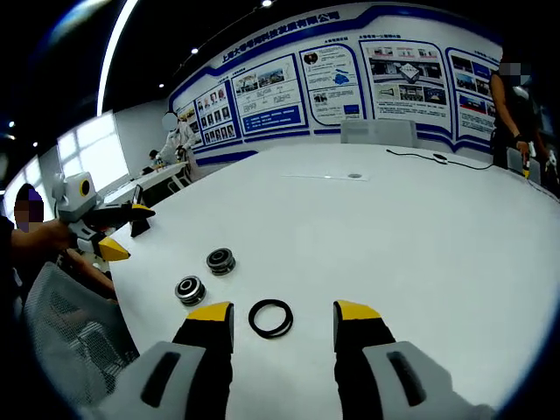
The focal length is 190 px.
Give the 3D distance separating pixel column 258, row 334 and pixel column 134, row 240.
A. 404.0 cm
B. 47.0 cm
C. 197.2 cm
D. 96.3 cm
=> B
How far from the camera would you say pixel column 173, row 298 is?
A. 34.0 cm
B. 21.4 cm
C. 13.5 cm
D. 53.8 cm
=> B
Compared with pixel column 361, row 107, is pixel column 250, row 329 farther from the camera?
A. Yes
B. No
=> B
